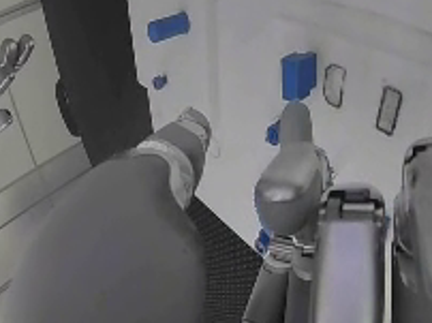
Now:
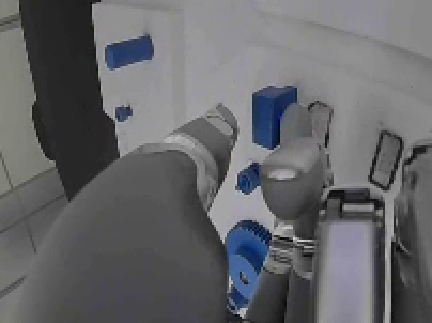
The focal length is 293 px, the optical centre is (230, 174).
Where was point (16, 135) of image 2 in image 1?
[38, 115]
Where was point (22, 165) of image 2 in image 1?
[46, 144]
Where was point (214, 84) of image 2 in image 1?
[246, 54]
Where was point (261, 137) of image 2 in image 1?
[289, 94]
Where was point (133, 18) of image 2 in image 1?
out of view
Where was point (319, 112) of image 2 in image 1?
[335, 73]
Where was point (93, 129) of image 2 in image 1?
[124, 100]
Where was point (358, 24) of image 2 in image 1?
[365, 2]
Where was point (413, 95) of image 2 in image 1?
[410, 57]
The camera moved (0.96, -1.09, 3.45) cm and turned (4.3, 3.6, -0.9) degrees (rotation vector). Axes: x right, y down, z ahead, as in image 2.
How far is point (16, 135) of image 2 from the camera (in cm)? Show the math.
Match in image 1: (38, 115)
Lens distortion: too large to triangulate
Estimated depth ≈ 155.6 cm
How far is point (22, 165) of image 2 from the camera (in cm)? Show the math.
Match in image 1: (46, 144)
Lens distortion: too large to triangulate
Estimated depth ≈ 170.8 cm
